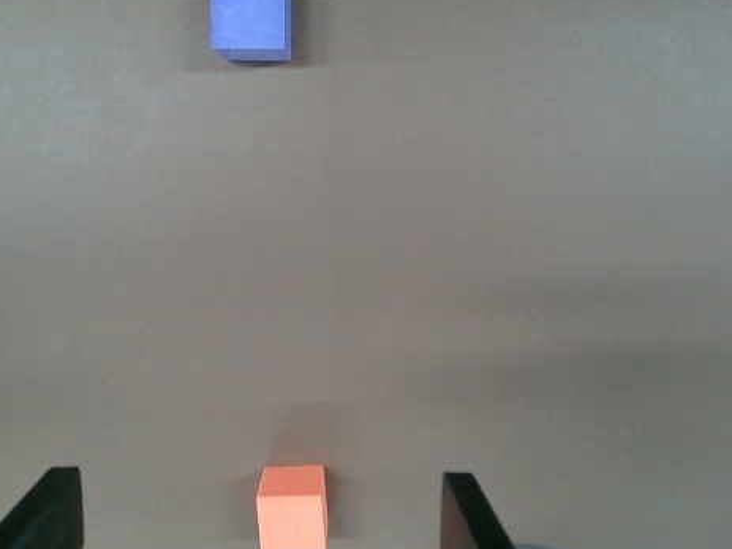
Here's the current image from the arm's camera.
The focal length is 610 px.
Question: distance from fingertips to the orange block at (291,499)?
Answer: About 42.8cm.

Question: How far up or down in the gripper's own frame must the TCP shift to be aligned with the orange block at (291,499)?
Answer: 20.5cm down.

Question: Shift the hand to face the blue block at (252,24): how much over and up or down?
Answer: 3.0cm left and 20.9cm up.

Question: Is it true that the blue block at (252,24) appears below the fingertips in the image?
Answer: No.

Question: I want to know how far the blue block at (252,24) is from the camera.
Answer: About 48.8cm.

